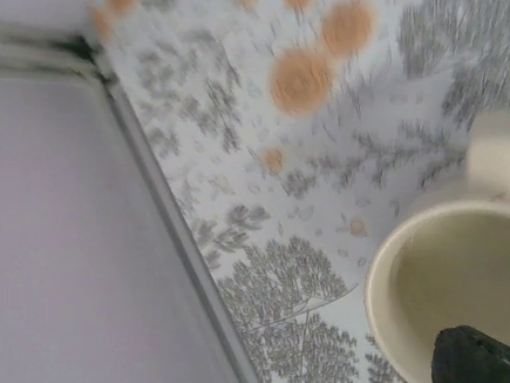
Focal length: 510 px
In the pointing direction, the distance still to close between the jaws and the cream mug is 15.0 centimetres.
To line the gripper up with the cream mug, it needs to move 15.5 centimetres to the right.
